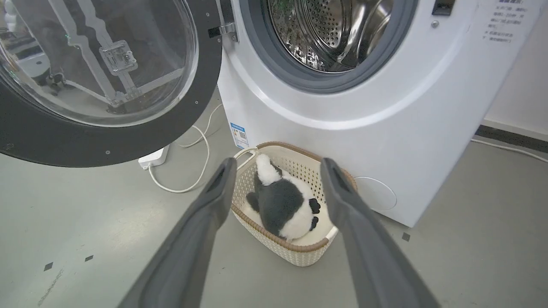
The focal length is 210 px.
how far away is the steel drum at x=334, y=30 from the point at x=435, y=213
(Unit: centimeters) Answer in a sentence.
The actual distance between the point at x=435, y=213 and the steel drum at x=334, y=30 is close to 64 cm.
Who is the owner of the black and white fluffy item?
The photo does not show who owns it, so I cannot tell.
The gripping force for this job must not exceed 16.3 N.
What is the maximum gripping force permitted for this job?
The maximum permitted gripping force is 16.3 N.
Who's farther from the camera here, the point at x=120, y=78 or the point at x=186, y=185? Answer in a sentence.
Between the point at x=120, y=78 and the point at x=186, y=185, the object deeper in the scene is the point at x=186, y=185.
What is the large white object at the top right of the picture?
A front-loading washing machine
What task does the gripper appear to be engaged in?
Handling laundry or a plush item
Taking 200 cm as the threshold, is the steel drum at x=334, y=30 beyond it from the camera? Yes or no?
no
